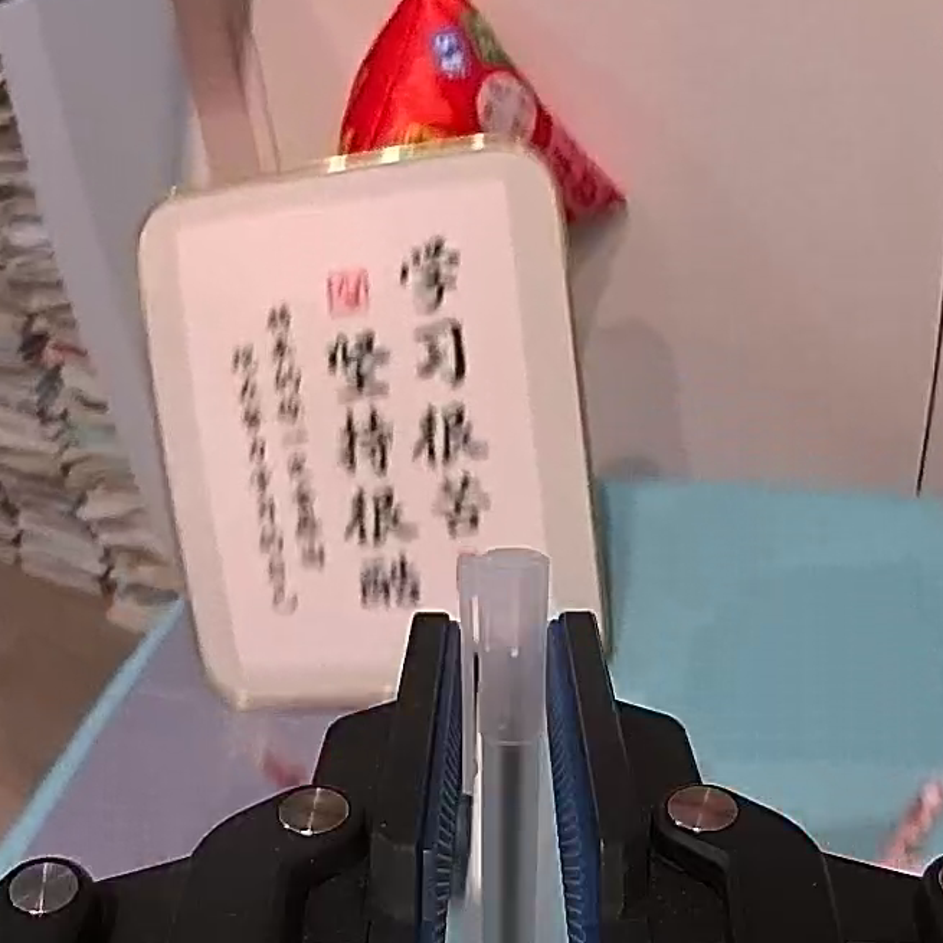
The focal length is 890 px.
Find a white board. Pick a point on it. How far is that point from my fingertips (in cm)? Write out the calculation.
Where the fingertips would meet: pixel (506, 653), depth ~ 12.9 cm
White board: pixel (359, 339), depth ~ 37.6 cm
Ahead = object depth - fingertip depth = 37.6 - 12.9 = 24.7 cm
Right of the fingertips ~ -6.1 cm
Down from the fingertips ~ -6.6 cm
Total distance = sqrt(ahead**2 + right**2 + down**2) = sqrt(24.7**2 + (-6.1)**2 + (-6.6)**2) = 26.3 cm
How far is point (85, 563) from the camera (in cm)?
123.6
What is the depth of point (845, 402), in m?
0.633
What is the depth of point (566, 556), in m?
0.382
